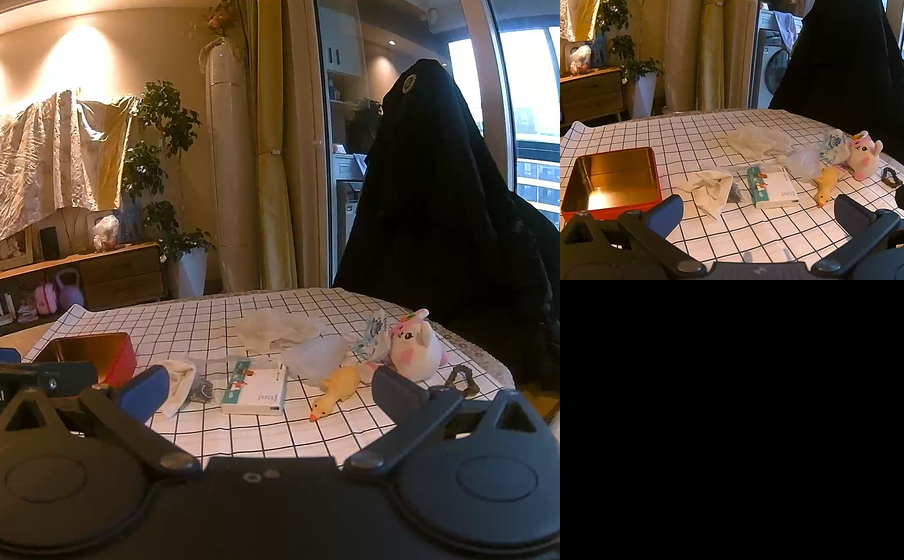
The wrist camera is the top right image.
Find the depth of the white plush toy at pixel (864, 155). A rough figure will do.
502 mm
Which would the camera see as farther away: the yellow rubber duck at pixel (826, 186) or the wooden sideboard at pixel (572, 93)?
The wooden sideboard
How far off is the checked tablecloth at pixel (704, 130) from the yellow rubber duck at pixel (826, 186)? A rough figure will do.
408 mm
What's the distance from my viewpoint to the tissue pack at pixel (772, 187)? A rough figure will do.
465 mm
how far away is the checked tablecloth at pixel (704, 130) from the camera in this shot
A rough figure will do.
735 mm
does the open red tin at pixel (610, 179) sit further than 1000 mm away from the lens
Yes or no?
No
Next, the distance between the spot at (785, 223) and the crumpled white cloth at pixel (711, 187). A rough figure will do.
156 mm
